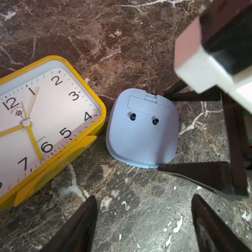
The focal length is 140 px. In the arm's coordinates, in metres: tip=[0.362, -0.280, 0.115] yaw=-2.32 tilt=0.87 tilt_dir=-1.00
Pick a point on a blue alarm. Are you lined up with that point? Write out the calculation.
Blue alarm: pixel (142, 128)
Where the gripper would land if lowered straight down: (122, 191)
Gap right in the picture: about 0.015 m
Gap up in the picture: about 0.069 m
Picture right, in the arm's axes = (cos(yaw), sin(yaw)) = (cos(-2.32), sin(-2.32)) = (-0.681, -0.732)
Picture up, in the arm's axes = (-sin(yaw), cos(yaw)) = (0.732, -0.681)
Move = gap right * picture right + gap up * picture up = 0.015 * (-0.681, -0.732) + 0.069 * (0.732, -0.681) = (0.040, -0.058) m
New position = tip + move = (0.362, -0.280) + (0.040, -0.058) = (0.402, -0.338) m
Distance to move = sqrt(0.040^2 + (-0.058)^2) = 0.070 m
Lined up (within 0.02 m)? 0.070 >= 0.02, so no
